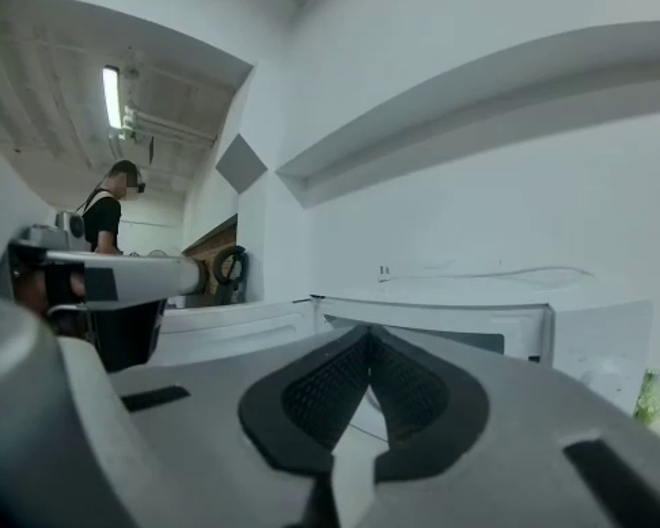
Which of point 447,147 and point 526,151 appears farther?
point 447,147

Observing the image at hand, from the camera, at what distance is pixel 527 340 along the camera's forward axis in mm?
150

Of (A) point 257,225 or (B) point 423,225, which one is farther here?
(A) point 257,225

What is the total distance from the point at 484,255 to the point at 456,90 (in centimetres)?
43.1

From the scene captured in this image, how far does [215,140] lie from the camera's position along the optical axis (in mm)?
2533

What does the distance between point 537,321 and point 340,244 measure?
2.201ft

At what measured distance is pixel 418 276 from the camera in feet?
1.77

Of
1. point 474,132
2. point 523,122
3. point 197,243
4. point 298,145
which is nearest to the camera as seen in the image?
point 523,122

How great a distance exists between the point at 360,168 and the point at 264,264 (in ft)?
1.73

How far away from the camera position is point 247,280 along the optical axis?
95.8cm

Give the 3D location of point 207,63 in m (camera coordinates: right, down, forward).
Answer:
(-0.764, -1.064, 0.764)

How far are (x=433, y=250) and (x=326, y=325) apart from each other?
34.1cm

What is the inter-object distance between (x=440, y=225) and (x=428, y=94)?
1.163ft

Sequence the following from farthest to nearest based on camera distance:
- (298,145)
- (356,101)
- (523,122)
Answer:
(298,145), (356,101), (523,122)

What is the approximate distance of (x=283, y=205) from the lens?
886mm

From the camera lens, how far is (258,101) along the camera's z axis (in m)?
0.78

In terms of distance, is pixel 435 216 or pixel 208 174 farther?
pixel 208 174

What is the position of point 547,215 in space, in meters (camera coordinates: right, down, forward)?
(0.470, -0.087, 0.286)

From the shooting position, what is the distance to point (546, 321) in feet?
0.40

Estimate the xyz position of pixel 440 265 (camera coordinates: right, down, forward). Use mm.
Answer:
(289, 11, 493)

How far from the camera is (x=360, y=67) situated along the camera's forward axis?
1.556ft

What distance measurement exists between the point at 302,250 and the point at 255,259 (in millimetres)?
204

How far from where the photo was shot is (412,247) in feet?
1.82
